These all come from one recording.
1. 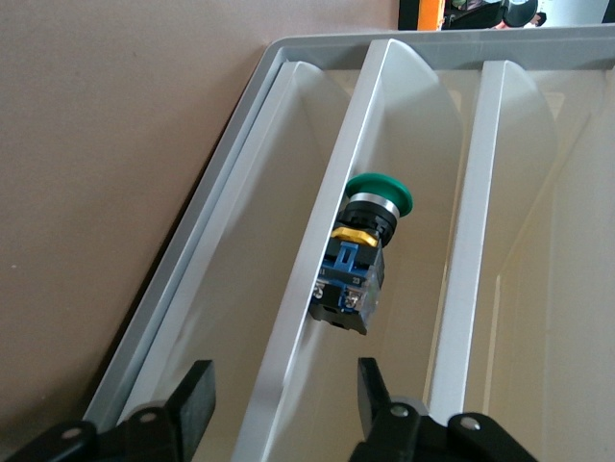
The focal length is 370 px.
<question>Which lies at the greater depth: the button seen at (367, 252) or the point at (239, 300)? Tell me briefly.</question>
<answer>The point at (239, 300) sits farther back.</answer>
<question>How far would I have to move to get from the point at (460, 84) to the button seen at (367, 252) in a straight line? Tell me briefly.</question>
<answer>Looks like 5.6 in.</answer>
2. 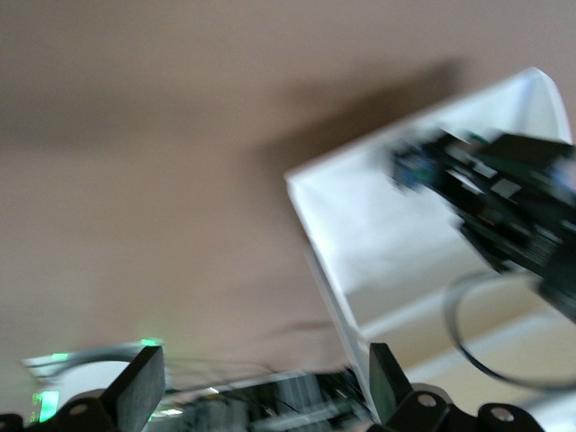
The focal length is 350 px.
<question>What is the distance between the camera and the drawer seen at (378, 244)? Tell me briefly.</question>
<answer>Roughly 18.1 in.</answer>
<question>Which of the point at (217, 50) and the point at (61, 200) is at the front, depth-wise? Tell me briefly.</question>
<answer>The point at (217, 50), by the look of it.</answer>
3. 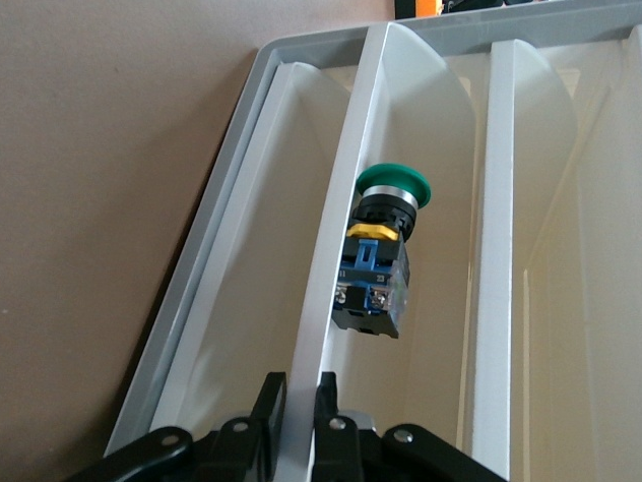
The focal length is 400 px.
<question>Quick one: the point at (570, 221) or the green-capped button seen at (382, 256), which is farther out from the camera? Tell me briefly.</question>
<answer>The point at (570, 221), by depth.</answer>
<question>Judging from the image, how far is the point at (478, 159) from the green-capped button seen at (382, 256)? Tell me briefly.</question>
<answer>I'd say 4.0 in.</answer>
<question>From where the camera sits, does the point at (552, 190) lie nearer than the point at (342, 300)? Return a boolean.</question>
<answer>false</answer>
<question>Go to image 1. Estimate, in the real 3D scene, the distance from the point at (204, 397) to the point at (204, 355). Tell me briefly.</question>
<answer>~2.3 in</answer>
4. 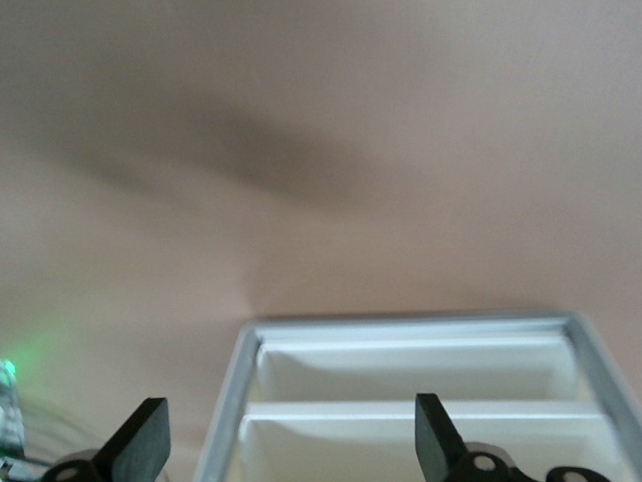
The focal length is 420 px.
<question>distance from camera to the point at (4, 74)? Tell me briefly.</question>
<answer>Depth: 10.9 in.</answer>
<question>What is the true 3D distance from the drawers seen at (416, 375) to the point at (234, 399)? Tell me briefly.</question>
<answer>approx 6.0 in</answer>
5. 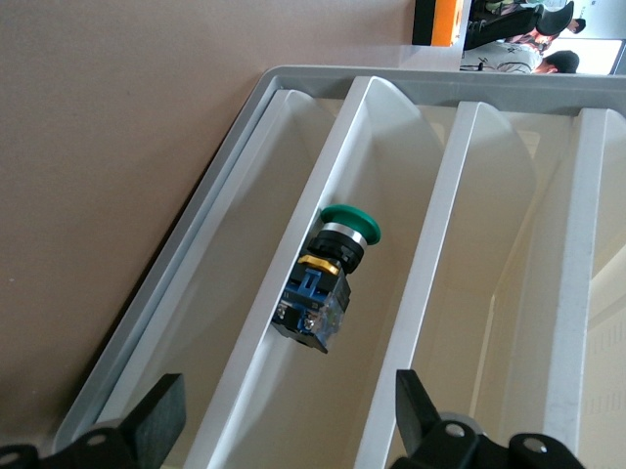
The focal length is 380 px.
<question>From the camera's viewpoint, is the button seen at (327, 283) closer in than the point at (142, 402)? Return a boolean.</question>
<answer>false</answer>
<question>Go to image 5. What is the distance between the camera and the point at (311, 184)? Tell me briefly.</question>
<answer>Its depth is about 8.7 in.</answer>
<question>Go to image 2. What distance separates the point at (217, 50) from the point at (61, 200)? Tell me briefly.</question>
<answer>Just about 9.0 in.</answer>
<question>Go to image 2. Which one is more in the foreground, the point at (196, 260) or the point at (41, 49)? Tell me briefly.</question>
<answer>The point at (41, 49) sits closer.</answer>
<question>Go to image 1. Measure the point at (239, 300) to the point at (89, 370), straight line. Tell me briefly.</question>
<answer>Just about 3.2 in.</answer>
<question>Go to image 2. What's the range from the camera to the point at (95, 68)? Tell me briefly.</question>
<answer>It's about 11.5 in away.</answer>
